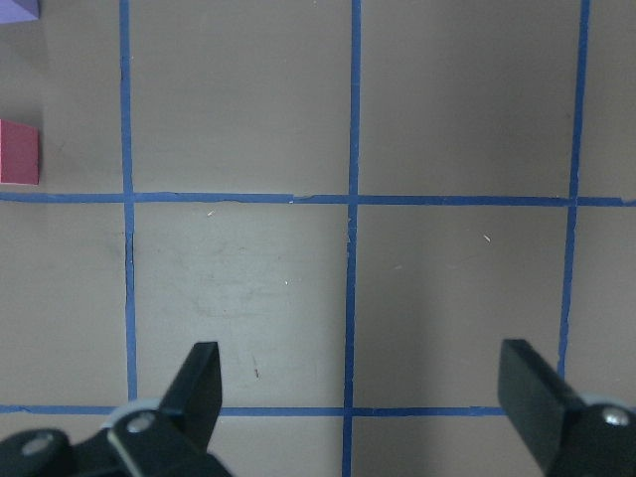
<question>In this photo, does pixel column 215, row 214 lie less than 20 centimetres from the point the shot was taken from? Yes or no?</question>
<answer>No.</answer>
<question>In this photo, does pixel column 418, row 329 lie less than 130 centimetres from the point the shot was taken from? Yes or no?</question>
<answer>Yes.</answer>
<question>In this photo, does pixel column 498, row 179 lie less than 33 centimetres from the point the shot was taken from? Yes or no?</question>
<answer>No.</answer>
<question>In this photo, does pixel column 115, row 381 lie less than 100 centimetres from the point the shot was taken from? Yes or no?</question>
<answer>Yes.</answer>
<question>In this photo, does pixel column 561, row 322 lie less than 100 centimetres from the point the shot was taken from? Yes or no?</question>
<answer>Yes.</answer>
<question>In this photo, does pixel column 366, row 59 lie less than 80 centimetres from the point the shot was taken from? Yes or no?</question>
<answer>Yes.</answer>
